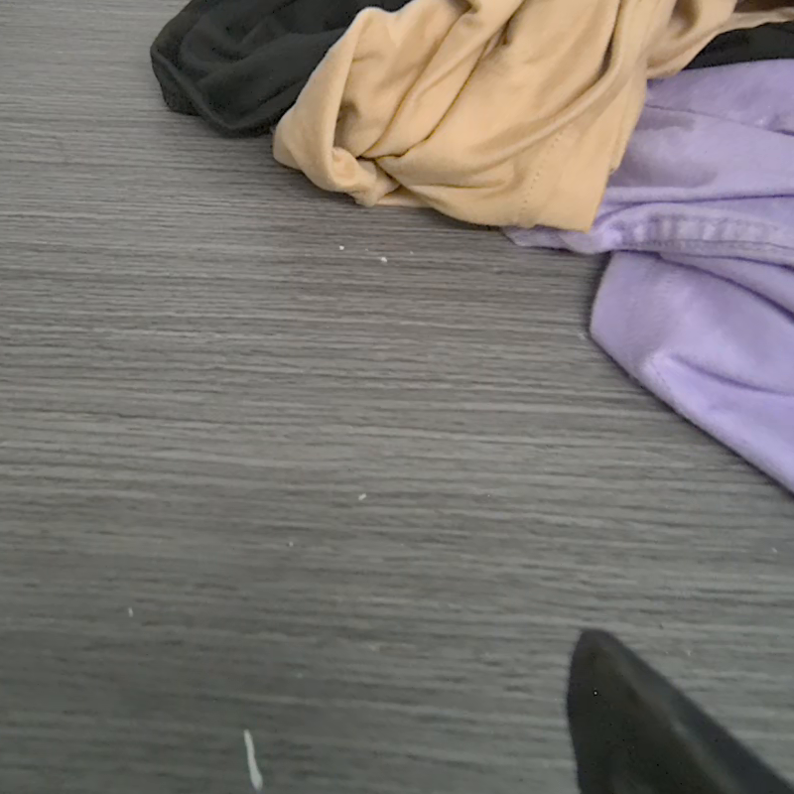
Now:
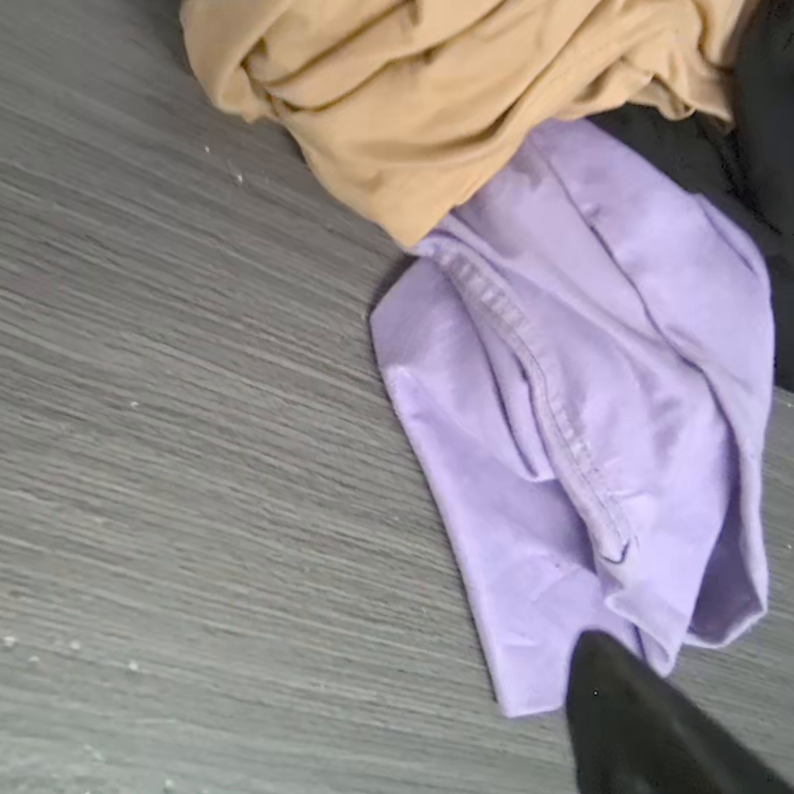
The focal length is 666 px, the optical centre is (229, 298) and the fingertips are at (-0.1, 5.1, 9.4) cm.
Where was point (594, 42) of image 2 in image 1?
out of view
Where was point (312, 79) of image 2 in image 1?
[408, 116]
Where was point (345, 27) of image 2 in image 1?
[419, 52]
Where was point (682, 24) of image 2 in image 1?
out of view
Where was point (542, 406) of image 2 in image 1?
out of view
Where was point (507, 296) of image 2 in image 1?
[732, 219]
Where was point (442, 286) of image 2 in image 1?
[654, 267]
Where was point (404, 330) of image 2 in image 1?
[637, 321]
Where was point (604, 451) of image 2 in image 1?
out of view
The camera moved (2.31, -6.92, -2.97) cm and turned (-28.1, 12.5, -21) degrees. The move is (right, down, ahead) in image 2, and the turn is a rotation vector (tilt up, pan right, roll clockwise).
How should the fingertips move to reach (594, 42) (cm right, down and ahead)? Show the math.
Same point in image 1: out of view, so can't triangulate
Estimated depth ≈ 20.4 cm
Right of the camera ≈ 11.1 cm
Down from the camera ≈ -7.3 cm
Offset = (right, down, depth) - fingertips = (11.1, -7.3, 20.4) - (-0.1, 5.1, 9.4) = (11.2, -12.4, 11.0) cm
If I closed now, would that point be between the fingertips? no
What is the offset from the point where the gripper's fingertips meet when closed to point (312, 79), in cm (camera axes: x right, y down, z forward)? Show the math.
Same point in image 1: (408, 116)
Lens distortion: small
With the camera's turn undone = (408, 116) rotated by (28.1, -12.5, 21) degrees = (420, -220)
Shift in y = -220 - 79 = -299 px
Pixels from centre = -220 - 298 = -518 px
Depth = (focal length · move down - pixels from centre · move ahead) / shift = (666 · (-6.92) - (-518) · (-2.97)) / (-299) = (-4608.72 - 1538.46) / (-299) = -6147.18 / (-299) = 20.6 cm
Right of the camera ≈ 2.5 cm
Down from the camera ≈ -6.3 cm
Offset = (right, down, depth) - fingertips = (2.5, -6.3, 20.6) - (-0.1, 5.1, 9.4) = (2.6, -11.4, 11.2) cm
If I closed now, would that point be between the fingertips? no
